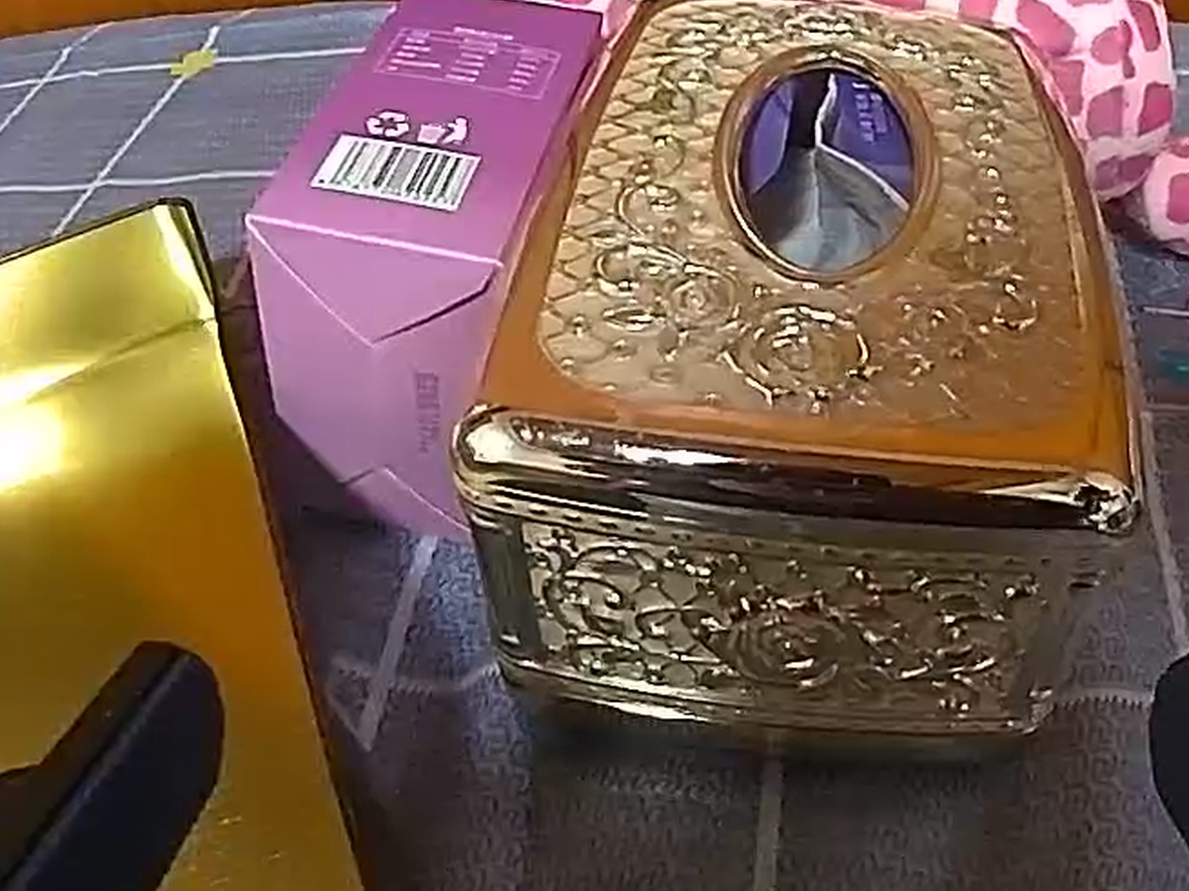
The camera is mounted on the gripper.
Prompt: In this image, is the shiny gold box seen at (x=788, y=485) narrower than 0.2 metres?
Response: Yes

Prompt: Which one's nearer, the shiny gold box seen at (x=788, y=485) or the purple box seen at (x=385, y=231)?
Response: The shiny gold box

